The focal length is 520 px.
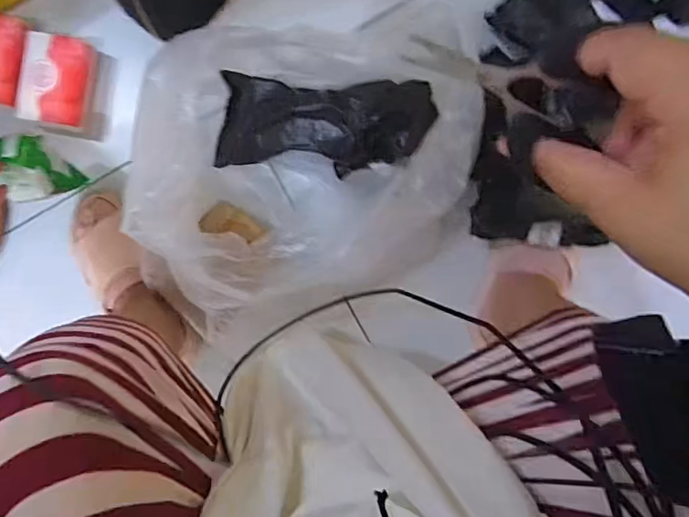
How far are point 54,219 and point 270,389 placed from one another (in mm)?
441

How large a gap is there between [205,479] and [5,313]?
0.47 meters

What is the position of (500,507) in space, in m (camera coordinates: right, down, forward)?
(0.087, 0.144, 0.338)

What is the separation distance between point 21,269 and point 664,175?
75.2 centimetres

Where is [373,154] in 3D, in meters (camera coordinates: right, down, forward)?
(0.030, -0.126, 0.633)

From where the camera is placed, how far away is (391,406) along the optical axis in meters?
0.47

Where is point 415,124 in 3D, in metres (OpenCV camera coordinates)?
(0.076, -0.155, 0.614)

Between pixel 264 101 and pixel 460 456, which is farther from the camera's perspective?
pixel 264 101

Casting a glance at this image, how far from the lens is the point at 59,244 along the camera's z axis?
725 millimetres

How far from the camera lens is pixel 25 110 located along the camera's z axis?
613mm

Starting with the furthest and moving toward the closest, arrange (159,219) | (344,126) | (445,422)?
1. (344,126)
2. (159,219)
3. (445,422)

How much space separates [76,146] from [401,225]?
1.529 feet

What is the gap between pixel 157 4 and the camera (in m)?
0.57

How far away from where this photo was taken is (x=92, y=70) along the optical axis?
66.7cm

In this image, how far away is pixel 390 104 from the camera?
24.21 inches

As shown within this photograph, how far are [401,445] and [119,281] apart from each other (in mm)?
423

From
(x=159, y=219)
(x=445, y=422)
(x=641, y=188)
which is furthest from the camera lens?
(x=159, y=219)

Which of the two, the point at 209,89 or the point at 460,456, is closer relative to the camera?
the point at 460,456

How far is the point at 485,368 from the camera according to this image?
54.3cm

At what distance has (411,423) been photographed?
0.44 m

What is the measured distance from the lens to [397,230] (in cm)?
65.4

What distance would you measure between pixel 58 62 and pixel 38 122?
0.08m

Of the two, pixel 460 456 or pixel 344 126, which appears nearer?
pixel 460 456
